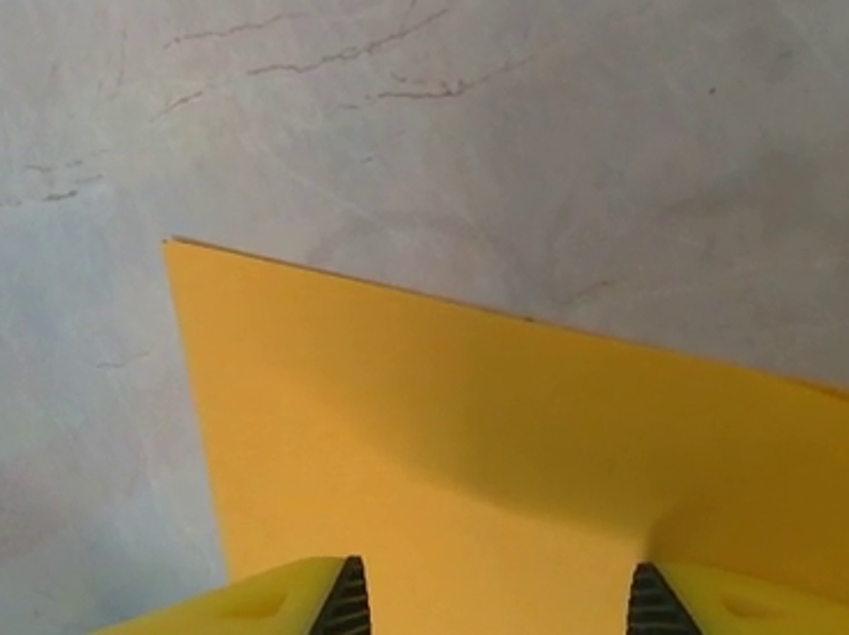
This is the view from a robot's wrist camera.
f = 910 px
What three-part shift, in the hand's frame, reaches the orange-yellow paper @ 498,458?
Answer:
About 0.1 cm to the left, 1.1 cm up and 1.0 cm forward.
